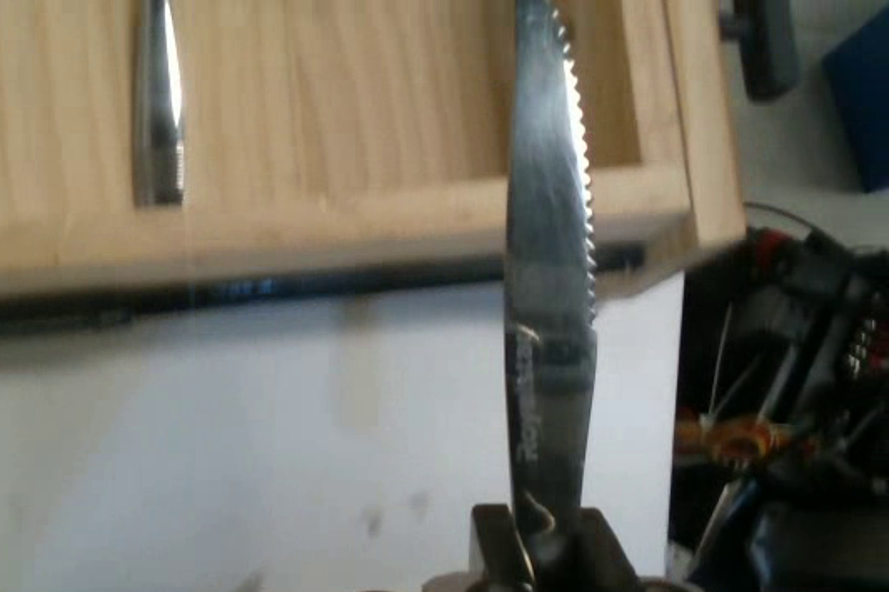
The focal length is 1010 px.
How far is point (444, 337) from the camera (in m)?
0.431
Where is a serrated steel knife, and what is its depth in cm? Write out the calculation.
Pixel: (549, 349)
Edges: (506, 282), (591, 282)
Apparent size = 591 − 506 = 85 px
True size ≈ 1.4 cm
Distance from the camera = focal length × true size ÷ apparent size = 1010 × 1.4 ÷ 85 = 16.6 cm
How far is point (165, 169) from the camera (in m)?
0.393
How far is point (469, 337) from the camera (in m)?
0.432
